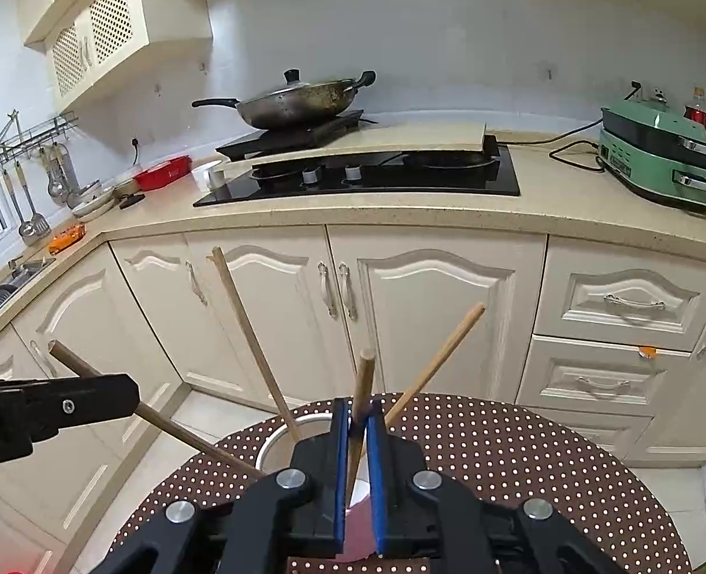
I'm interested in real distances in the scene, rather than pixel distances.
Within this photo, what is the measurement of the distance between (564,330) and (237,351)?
2.885 feet

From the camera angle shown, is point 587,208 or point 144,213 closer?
point 587,208

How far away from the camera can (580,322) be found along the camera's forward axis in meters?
0.576

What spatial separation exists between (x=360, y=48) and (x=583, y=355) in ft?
3.407

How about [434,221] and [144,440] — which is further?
[144,440]

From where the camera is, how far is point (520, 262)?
0.564 meters

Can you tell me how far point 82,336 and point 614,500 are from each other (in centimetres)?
127.3

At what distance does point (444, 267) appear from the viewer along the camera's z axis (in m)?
0.628

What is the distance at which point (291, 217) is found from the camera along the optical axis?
671 millimetres

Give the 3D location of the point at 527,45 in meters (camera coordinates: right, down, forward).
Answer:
(0.491, -0.705, 0.756)

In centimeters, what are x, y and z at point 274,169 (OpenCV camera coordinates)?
(-19.4, -29.7, 84.5)

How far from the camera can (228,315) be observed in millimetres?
937

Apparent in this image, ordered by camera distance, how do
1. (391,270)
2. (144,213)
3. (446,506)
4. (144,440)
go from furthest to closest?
(144,440), (144,213), (391,270), (446,506)

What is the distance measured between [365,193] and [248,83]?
82.7 cm

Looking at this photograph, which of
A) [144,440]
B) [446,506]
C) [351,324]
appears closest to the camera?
[446,506]

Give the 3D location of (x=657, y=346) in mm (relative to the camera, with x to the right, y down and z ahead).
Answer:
(625, 102, 523)

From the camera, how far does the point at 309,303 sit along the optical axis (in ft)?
2.626

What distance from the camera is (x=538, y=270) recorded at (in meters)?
0.560

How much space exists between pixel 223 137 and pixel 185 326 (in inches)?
29.85

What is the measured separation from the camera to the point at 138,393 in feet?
0.421

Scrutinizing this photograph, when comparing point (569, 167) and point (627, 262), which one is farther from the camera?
point (569, 167)

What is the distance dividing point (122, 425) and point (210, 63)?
137.4 centimetres

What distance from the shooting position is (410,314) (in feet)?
2.350
